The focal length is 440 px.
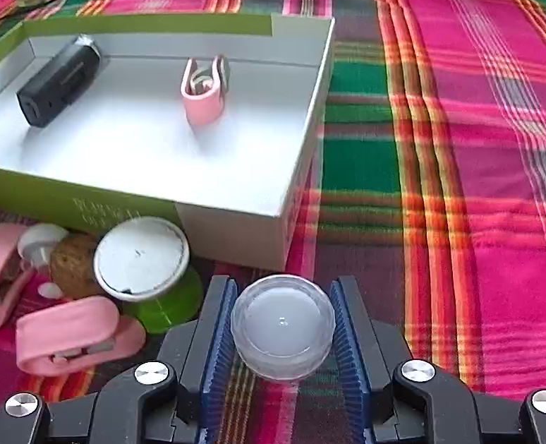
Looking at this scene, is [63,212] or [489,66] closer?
[63,212]

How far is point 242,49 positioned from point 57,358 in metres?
0.202

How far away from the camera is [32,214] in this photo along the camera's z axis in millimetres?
185

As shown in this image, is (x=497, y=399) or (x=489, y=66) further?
(x=489, y=66)

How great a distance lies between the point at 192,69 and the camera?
0.776ft

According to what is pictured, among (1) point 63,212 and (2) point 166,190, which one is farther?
(2) point 166,190

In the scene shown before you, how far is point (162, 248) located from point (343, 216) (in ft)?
0.265

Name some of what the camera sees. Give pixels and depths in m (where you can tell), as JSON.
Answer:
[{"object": "white lid", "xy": [141, 258], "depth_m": 0.142}, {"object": "small clear jar", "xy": [282, 327]}]

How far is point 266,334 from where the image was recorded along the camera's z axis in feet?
0.357

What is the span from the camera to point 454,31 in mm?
284

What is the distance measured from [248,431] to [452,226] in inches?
4.66

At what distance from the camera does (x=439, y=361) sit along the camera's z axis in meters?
0.143

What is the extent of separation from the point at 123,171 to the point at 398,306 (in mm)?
145

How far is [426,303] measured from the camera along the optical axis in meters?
0.158

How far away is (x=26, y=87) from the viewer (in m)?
0.221

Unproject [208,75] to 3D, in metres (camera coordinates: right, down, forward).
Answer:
(-0.037, -0.083, 0.235)

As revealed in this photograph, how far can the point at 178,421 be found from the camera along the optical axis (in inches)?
2.92

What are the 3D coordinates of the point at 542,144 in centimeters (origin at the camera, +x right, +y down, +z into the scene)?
(14.9, -4.0, 20.3)
